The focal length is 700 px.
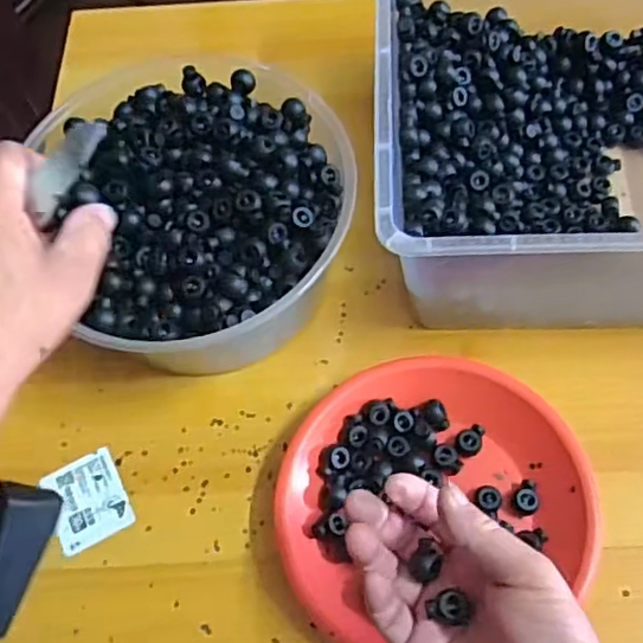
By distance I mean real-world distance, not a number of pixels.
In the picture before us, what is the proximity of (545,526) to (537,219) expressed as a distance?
0.226 metres

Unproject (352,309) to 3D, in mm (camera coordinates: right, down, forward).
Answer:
(24, -8, 522)

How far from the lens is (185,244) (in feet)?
1.485

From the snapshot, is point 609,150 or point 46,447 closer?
point 46,447

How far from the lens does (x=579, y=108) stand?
0.563 metres

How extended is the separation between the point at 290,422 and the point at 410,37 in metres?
0.301

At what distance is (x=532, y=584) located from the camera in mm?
315

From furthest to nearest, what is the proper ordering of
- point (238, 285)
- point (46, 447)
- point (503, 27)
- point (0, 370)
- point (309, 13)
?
point (309, 13), point (503, 27), point (46, 447), point (238, 285), point (0, 370)

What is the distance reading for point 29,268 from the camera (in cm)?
32.5

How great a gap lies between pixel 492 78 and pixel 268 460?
33.3 cm

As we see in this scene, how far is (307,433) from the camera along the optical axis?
0.462 meters

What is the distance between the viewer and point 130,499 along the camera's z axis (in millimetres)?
472

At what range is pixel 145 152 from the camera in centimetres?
47.5

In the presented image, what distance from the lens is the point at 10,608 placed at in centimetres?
34.1

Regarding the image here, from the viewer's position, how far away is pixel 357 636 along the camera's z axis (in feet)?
1.290

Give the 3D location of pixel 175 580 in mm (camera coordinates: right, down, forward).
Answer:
(-92, 167, 447)

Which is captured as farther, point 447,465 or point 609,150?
point 609,150

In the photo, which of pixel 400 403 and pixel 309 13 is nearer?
pixel 400 403

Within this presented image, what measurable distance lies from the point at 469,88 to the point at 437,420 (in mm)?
258

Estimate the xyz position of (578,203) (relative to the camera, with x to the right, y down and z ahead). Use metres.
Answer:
(0.198, -0.090, 0.529)

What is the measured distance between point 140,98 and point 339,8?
0.235 meters

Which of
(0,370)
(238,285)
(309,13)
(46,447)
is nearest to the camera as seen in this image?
(0,370)

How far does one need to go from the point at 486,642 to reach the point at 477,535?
0.050 metres
